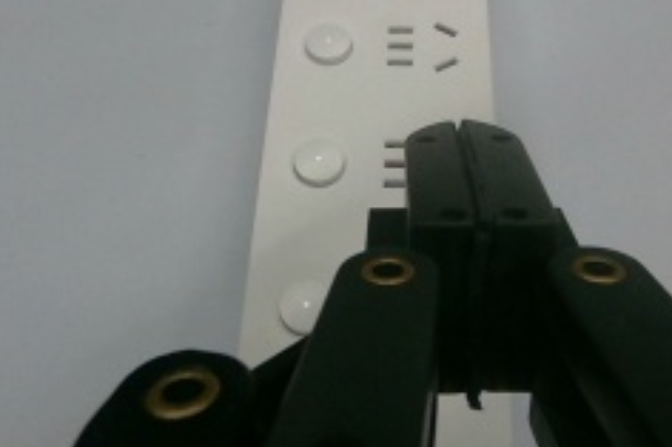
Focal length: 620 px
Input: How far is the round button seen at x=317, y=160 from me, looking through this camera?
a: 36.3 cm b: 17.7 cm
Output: b: 17.7 cm
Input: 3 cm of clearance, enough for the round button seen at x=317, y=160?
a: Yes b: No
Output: a: Yes
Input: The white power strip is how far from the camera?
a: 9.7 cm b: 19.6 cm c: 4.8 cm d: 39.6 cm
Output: b: 19.6 cm
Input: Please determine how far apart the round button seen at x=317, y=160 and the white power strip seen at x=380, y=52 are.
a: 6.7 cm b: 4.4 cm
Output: b: 4.4 cm
